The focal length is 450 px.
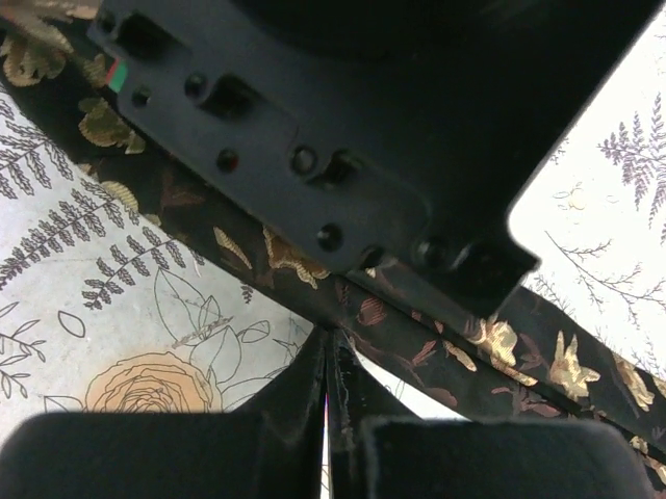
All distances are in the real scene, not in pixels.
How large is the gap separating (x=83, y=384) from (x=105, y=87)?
0.269 feet

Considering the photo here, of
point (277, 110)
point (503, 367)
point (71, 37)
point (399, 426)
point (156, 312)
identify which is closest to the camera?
point (399, 426)

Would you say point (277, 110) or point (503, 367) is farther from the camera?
point (503, 367)

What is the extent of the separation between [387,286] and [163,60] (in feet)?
0.330

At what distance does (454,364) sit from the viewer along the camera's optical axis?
0.541 ft

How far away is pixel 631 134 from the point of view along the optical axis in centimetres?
20.9

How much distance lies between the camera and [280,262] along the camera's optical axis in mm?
137

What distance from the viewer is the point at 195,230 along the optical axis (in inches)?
5.09

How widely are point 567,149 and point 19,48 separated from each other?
197mm

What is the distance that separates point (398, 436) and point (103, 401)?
0.071 feet

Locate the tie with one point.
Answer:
[466,348]

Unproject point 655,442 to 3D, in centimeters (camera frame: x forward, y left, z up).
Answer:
(20.7, -14.9, -8.9)

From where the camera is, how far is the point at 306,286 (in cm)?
14.1

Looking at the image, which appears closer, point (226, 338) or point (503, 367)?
point (226, 338)

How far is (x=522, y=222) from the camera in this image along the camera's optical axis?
18.6cm

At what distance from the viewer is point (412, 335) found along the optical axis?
0.157 metres

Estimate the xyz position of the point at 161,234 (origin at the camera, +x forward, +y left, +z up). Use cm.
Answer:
(13.2, 5.1, 0.4)

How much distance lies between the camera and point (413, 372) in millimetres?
158
